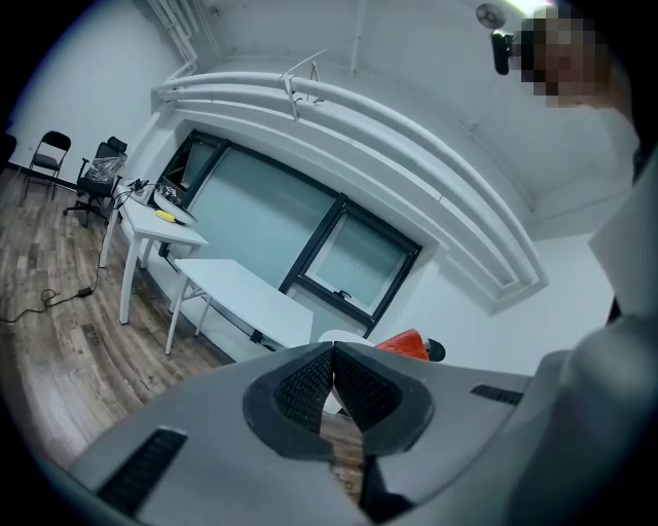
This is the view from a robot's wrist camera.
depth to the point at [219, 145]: 1.4 metres
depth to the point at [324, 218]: 1.4 metres
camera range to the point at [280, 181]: 1.5 metres
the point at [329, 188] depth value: 1.4 metres
